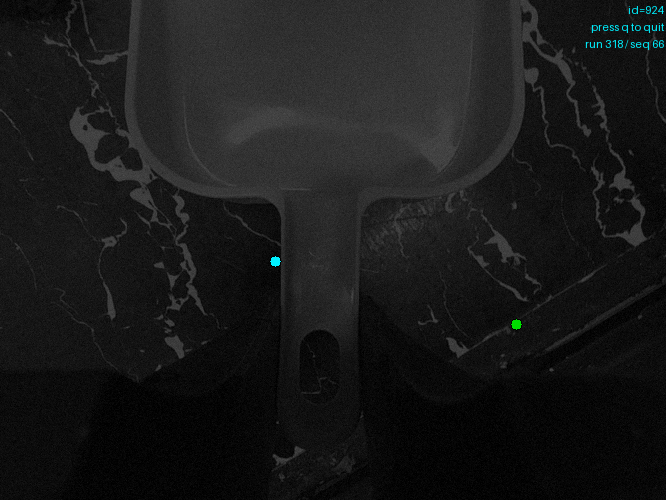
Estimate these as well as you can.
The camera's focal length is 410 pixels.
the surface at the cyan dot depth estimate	0.198 m
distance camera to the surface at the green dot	0.212 m
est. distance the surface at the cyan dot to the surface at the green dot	0.130 m
